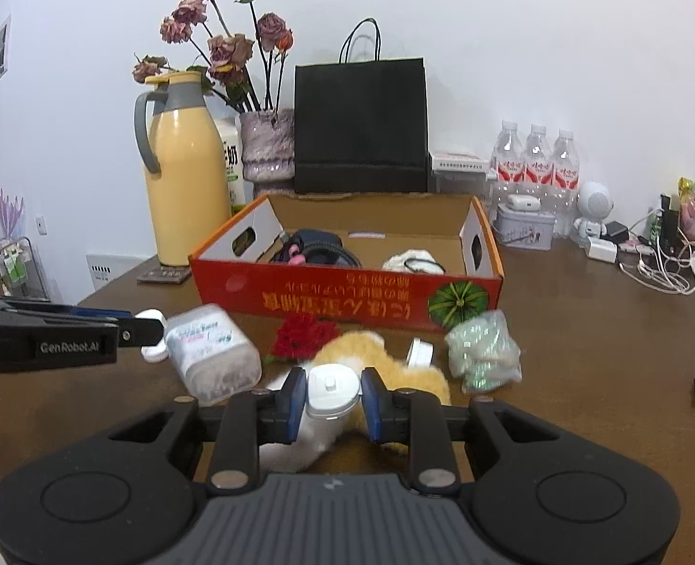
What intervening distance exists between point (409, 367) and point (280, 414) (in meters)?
0.140

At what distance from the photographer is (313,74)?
58.7 centimetres

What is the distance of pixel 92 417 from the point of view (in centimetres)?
23.1

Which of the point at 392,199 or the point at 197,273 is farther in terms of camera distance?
the point at 392,199

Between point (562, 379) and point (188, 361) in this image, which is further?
point (562, 379)

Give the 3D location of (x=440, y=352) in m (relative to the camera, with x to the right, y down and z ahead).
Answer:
(0.087, 0.065, 0.321)

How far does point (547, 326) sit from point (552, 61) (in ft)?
1.849

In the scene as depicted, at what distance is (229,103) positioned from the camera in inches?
24.62

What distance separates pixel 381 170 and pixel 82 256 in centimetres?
124.3

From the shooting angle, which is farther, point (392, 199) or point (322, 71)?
point (322, 71)

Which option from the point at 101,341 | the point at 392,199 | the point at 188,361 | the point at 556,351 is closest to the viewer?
the point at 101,341

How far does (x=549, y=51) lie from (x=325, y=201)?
568mm

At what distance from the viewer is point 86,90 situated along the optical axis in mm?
817

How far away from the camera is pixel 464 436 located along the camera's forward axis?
0.285 feet

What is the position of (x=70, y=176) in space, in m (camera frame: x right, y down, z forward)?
(-1.035, -0.407, 0.984)

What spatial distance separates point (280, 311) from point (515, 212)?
0.443m

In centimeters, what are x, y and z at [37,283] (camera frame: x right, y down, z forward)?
(-157.6, -0.6, 129.1)

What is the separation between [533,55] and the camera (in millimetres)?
536

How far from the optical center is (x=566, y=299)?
407mm

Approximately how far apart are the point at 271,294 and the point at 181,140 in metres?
0.296

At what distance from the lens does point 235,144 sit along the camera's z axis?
0.647 meters

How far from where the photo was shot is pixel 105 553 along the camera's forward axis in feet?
0.096

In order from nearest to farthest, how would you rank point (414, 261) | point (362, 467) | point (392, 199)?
point (362, 467)
point (414, 261)
point (392, 199)
